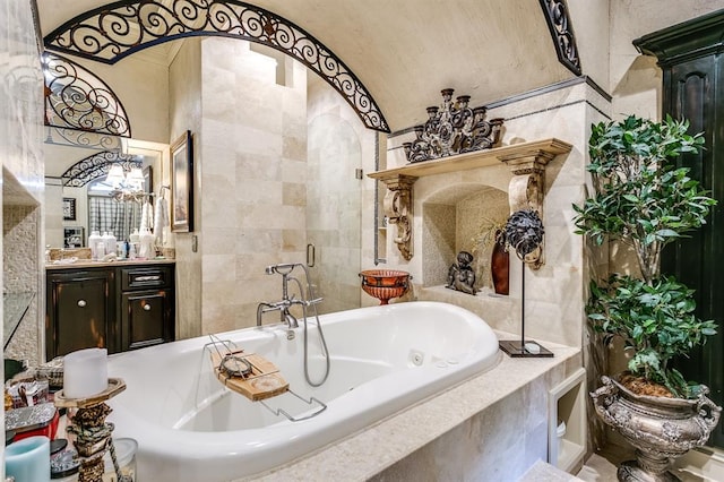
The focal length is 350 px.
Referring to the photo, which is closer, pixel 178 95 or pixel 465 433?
pixel 465 433

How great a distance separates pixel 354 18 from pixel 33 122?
1.94m

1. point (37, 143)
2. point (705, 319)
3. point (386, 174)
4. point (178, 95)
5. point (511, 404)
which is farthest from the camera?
point (178, 95)

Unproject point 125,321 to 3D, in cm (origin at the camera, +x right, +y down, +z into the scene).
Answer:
(-230, 79, 336)

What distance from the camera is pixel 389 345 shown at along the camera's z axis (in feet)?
8.07

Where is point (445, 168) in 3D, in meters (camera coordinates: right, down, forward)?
(0.60, -0.53, 2.51)

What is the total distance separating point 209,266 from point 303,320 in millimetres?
1151

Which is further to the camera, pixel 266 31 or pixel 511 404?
pixel 266 31

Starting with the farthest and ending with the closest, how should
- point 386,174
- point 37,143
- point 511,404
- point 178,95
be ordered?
1. point 178,95
2. point 386,174
3. point 511,404
4. point 37,143

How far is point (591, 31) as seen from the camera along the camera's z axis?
201cm

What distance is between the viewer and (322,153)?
4.12m

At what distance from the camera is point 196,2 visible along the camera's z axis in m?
1.91

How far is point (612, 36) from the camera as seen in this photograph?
86.3 inches

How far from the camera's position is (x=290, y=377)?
2.06 metres

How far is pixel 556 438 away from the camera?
5.66 ft

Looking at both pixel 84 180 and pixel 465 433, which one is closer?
pixel 465 433

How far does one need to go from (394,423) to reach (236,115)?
2.71 meters

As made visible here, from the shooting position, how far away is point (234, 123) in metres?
2.94

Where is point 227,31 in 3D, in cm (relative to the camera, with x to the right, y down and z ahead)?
(-79, -124, 204)

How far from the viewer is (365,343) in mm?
2391

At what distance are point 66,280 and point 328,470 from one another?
336cm

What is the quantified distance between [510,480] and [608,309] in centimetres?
105

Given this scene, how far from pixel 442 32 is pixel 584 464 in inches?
108
